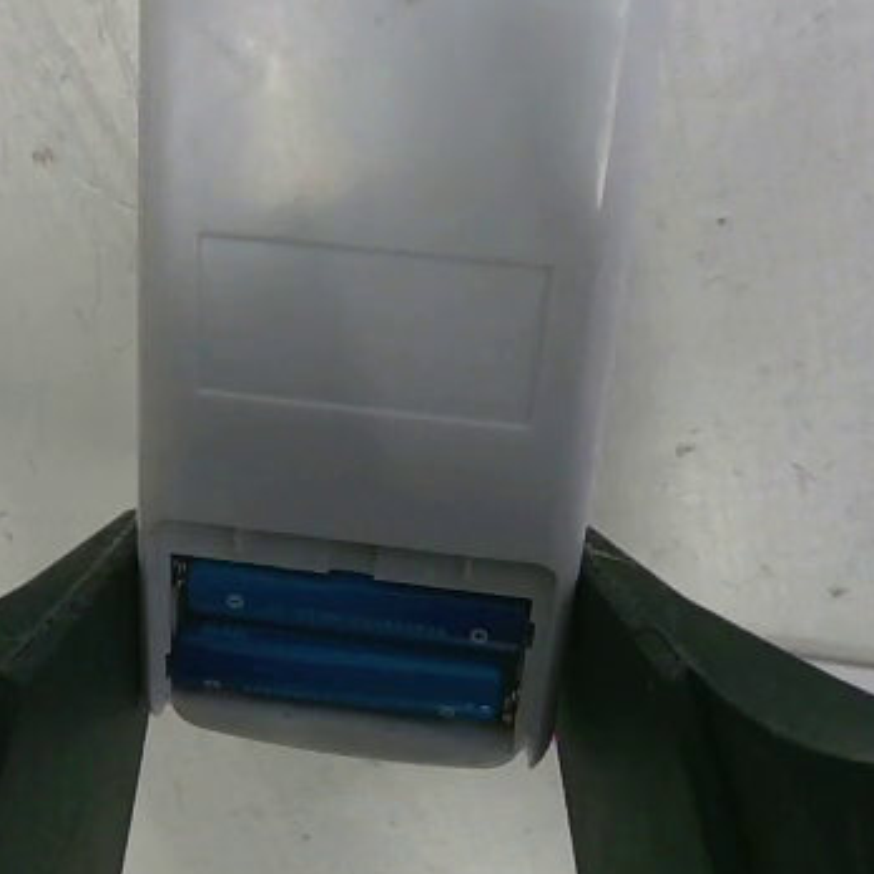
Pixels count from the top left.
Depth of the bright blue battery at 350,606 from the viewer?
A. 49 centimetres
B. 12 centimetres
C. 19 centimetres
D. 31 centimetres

B

